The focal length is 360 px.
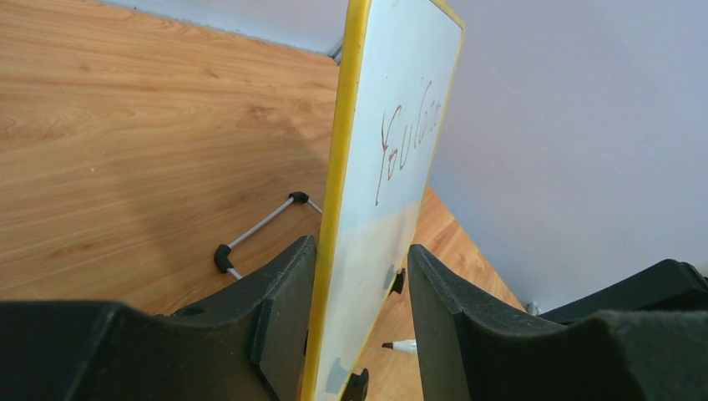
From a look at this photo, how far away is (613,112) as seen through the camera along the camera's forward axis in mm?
653

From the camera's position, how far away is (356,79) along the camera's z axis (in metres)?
0.124

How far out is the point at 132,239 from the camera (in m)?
0.256

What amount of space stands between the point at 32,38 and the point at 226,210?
20.5cm

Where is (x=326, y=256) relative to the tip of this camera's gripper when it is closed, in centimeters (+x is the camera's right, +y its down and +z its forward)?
(-1.4, 0.3, 0.1)

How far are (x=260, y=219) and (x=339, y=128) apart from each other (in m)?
0.248

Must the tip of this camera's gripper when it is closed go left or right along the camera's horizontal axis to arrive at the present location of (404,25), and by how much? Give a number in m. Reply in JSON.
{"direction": "right", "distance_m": 0.020}

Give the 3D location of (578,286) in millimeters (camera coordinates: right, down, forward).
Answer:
(459, 174, 753)

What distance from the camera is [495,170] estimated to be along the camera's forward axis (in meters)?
0.766

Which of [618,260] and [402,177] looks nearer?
[402,177]

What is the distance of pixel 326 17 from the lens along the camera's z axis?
0.701 m

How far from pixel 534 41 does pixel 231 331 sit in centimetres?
78.6

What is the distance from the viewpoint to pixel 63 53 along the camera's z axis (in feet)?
0.992

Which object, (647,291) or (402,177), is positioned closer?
(647,291)

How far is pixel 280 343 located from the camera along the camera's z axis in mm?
89

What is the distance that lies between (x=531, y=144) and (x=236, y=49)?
57.2 cm

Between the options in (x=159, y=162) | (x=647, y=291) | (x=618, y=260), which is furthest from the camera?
(x=618, y=260)

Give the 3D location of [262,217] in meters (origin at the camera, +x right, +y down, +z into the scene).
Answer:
(-0.098, 0.013, 0.361)

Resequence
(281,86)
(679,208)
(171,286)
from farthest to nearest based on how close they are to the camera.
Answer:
(679,208)
(281,86)
(171,286)

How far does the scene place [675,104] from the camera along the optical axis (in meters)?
0.612

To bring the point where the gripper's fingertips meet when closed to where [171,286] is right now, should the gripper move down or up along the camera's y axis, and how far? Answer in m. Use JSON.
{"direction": "down", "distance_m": 0.040}

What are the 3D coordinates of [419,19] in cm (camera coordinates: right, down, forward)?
(3.0, -9.4, 18.2)

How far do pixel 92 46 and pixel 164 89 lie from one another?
0.217 ft

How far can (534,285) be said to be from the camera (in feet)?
2.590

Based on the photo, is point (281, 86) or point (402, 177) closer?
point (402, 177)

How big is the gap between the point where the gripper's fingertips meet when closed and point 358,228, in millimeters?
32

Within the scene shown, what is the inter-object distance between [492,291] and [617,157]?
34.3cm
